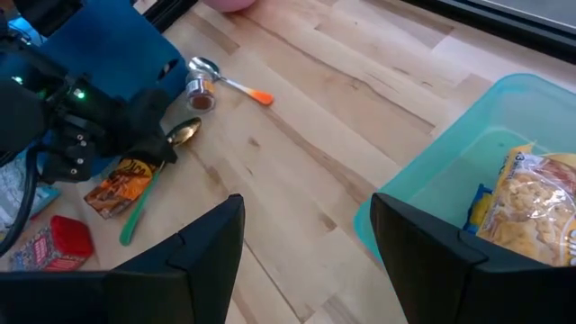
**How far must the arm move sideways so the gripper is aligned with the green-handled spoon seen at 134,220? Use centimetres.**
The TCP must translate sideways to align with the green-handled spoon seen at 134,220, by 21.4 centimetres left.

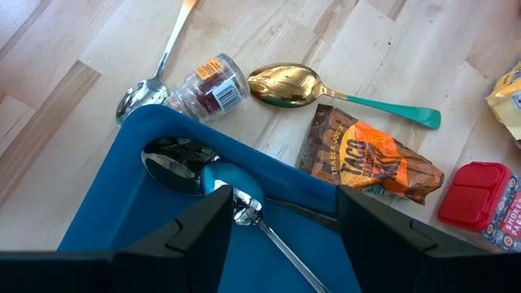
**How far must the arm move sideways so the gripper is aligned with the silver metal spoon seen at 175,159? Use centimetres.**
The TCP must translate sideways to align with the silver metal spoon seen at 175,159, by 7.1 centimetres left.

